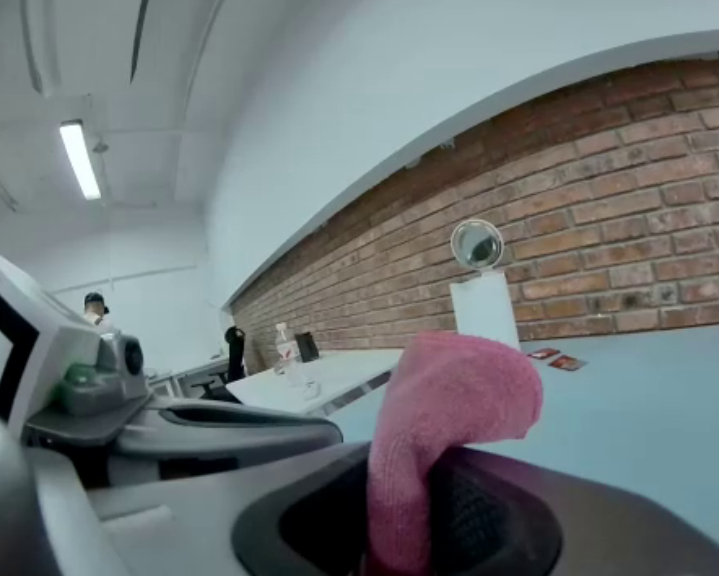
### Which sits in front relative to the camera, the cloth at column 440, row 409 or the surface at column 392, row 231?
the cloth at column 440, row 409

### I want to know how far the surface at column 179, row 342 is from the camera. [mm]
approx. 3018 mm

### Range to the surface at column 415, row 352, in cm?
approx. 10.7 cm

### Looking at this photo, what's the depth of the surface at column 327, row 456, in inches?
approx. 3.0 in

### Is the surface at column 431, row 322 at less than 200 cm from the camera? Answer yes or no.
yes

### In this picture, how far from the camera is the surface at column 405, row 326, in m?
approx. 0.966 m

